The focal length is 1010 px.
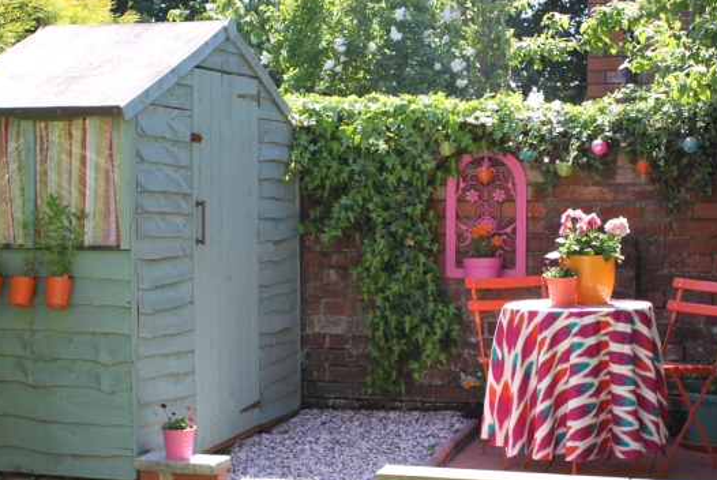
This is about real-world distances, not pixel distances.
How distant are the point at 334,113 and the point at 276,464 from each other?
7.54 feet

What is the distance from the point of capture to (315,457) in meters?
5.72

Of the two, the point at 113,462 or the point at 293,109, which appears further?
the point at 293,109

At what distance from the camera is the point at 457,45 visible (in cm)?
1100

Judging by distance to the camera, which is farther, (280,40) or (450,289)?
(280,40)

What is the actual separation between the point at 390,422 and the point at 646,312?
222 cm

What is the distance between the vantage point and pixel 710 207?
6.09 meters

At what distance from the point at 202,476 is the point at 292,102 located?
302cm

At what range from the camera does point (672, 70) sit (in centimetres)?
630

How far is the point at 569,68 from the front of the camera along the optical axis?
633 inches

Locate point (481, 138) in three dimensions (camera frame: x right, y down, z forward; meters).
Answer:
(0.78, -0.64, 6.39)

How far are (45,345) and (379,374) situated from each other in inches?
99.8

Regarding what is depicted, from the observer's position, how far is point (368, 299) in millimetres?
6672

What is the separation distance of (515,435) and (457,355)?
1798 millimetres

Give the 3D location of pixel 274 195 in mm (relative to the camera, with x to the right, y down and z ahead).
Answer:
(-527, -279, 6384)

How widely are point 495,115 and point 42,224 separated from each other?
9.52 ft

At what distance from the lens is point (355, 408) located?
6.80 m

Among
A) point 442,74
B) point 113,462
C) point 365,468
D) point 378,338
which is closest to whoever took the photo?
point 113,462

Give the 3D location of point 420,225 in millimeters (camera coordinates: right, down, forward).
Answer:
(400, -92, 6510)

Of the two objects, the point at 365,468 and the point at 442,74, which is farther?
the point at 442,74

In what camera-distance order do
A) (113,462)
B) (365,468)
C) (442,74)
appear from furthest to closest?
1. (442,74)
2. (365,468)
3. (113,462)

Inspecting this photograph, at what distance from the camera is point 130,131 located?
182 inches

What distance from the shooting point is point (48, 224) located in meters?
4.62
